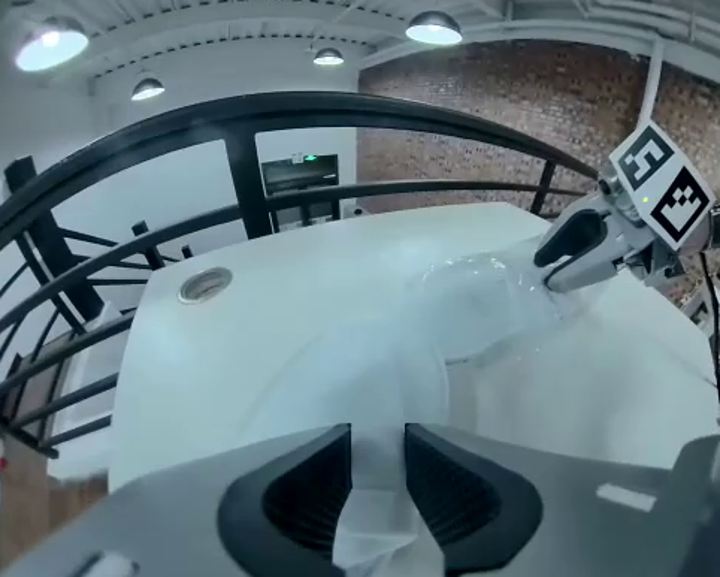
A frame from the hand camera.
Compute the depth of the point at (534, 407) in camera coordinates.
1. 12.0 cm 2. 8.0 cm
1.
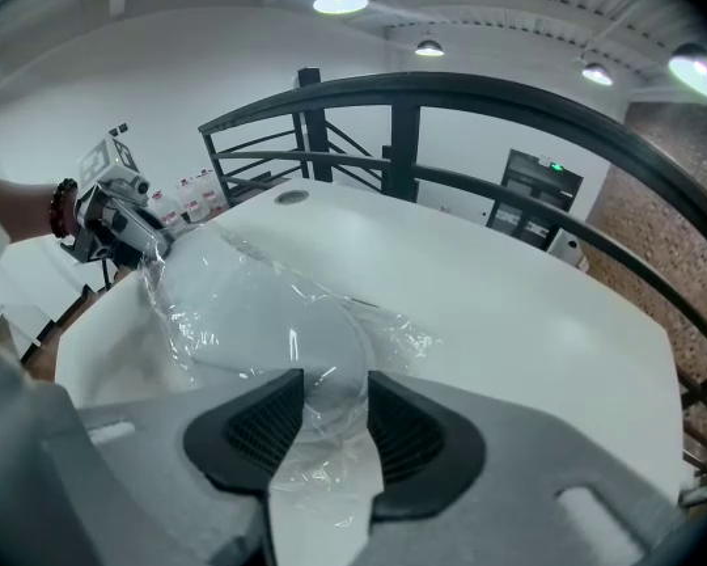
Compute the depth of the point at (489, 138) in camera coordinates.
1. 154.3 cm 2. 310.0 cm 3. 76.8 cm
2.
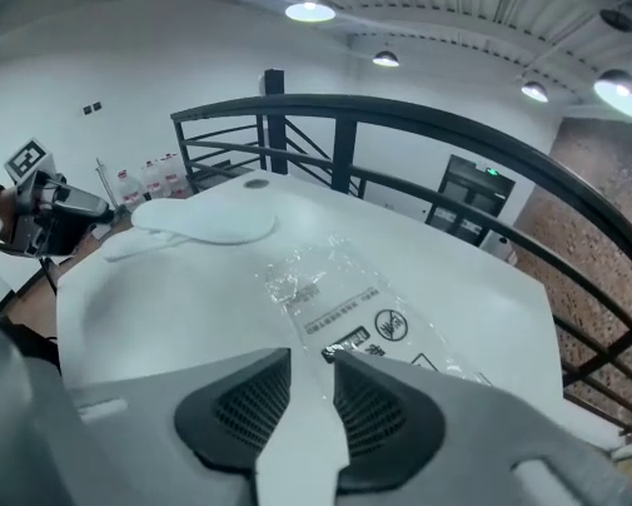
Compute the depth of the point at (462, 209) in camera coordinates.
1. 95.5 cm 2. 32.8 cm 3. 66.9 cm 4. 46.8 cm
4.
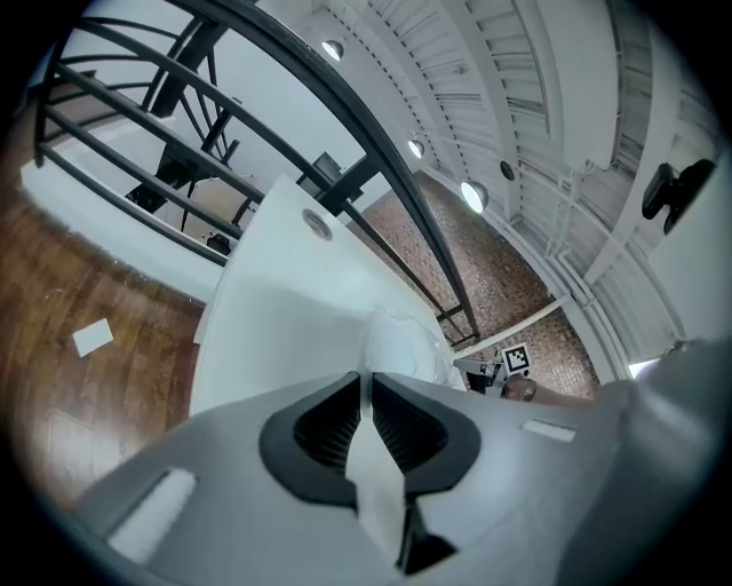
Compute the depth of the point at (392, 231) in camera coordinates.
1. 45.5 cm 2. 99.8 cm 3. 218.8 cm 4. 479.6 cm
4.
